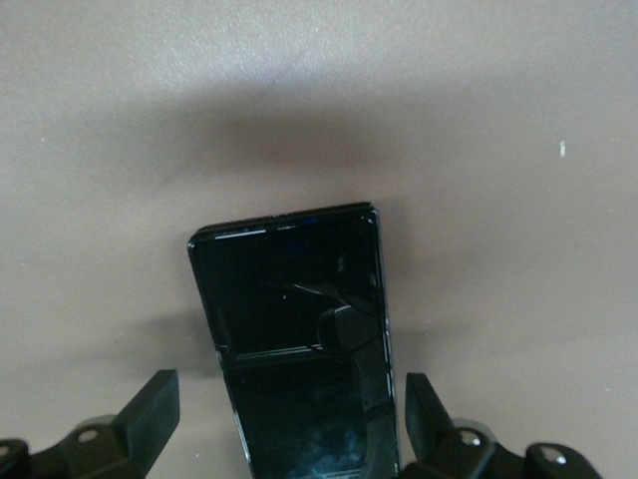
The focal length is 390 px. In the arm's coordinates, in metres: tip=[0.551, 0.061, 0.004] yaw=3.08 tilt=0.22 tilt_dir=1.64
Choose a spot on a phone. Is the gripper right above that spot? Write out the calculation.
Phone: pixel (291, 283)
Where the gripper would land: (296, 381)
Gap right in the image ≈ 0.000 m
Gap up in the image ≈ 0.046 m
Image right, in the arm's axes = (cos(yaw), sin(yaw)) = (cos(3.08), sin(3.08)) = (-0.998, 0.062)
Image up, in the arm's axes = (-sin(yaw), cos(yaw)) = (-0.062, -0.998)
Move = gap right × image right + gap up × image up = 0.000 × (-0.998, 0.062) + 0.046 × (-0.062, -0.998) = (-0.003, -0.046) m
Target = tip + move = (0.551, 0.061) + (-0.003, -0.046) = (0.548, 0.015) m
Distance to move = √((-0.003)² + (-0.046)²) = 0.046 m
Lined up (within 0.02 m)? 0.046 ≥ 0.02, so no
